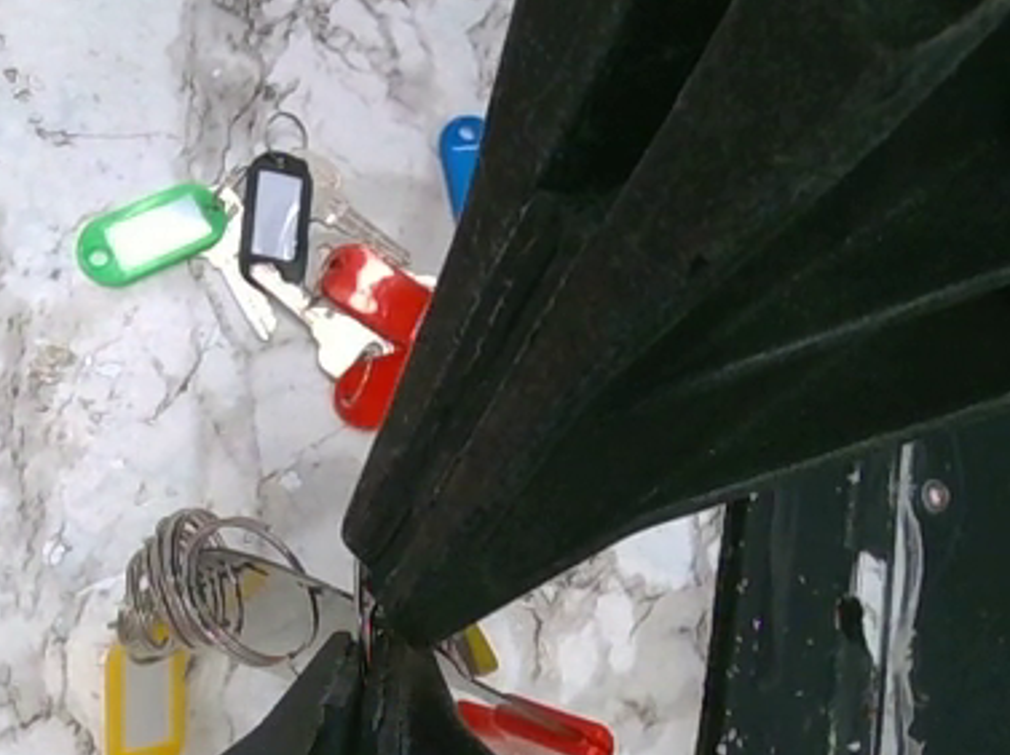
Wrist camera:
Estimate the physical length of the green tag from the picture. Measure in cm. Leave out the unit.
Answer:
4.7
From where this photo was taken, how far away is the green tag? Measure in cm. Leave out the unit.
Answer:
32.5
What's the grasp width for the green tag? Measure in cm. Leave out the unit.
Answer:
2.2
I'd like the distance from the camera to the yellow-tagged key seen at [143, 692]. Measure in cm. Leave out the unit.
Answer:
29.7
